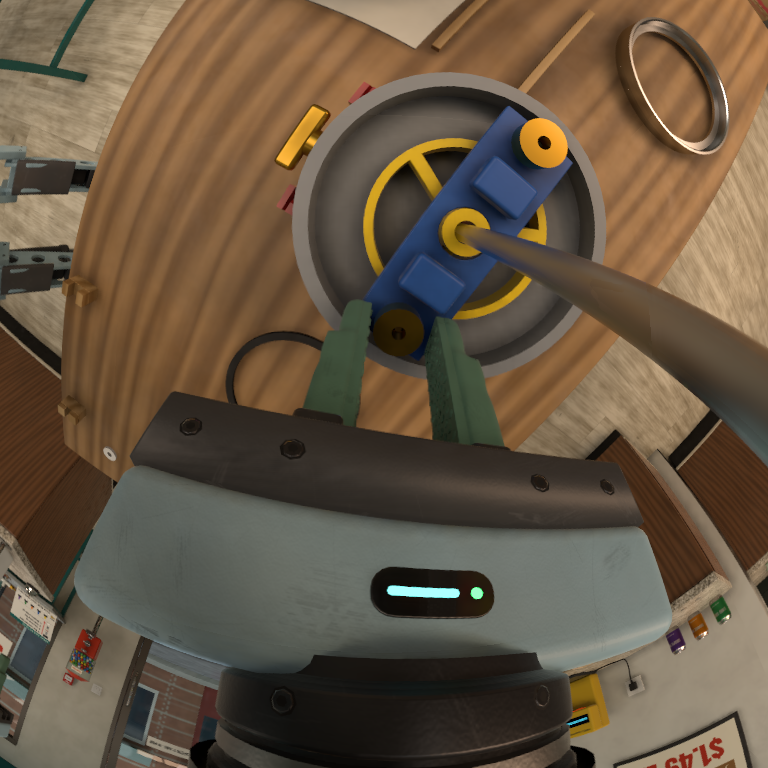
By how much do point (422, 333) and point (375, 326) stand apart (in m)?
0.020

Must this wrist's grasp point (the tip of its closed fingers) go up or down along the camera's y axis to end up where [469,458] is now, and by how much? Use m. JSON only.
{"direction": "down", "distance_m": 0.040}

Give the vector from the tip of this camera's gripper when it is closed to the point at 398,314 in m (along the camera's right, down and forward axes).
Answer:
(-0.001, -0.003, -0.015)

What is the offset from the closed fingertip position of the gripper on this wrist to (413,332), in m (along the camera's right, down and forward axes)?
(0.005, 0.004, -0.011)

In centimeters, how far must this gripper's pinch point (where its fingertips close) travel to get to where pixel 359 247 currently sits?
4.4

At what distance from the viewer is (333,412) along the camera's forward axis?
8.7 cm

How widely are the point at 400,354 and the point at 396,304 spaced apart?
0.070 ft

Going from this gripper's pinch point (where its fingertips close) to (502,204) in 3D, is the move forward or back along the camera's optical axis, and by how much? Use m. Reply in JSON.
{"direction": "back", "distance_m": 0.034}

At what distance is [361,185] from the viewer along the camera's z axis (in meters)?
0.138

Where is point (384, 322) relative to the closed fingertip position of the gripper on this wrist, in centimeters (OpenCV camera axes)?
(-0.7, 0.0, -1.3)

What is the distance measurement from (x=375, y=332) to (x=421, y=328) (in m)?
0.019

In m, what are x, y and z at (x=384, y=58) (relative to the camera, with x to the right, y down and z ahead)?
(0.000, -0.270, 0.193)

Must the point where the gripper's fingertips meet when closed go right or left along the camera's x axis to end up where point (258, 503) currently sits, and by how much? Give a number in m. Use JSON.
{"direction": "left", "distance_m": 0.027}

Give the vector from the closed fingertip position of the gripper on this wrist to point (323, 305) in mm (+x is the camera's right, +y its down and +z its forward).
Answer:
(-35, -11, 2)

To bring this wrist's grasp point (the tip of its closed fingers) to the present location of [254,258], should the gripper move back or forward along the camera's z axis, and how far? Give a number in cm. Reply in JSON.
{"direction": "forward", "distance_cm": 13.1}

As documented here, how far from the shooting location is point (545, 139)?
100 millimetres

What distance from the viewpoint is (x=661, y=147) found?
206 mm

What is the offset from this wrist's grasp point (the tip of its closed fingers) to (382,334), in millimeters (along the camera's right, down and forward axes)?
(-7, 4, -11)

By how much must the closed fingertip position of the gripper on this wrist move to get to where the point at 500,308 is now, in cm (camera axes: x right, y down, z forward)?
(5.3, -1.4, 1.6)

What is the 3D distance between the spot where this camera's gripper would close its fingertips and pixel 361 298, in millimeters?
29
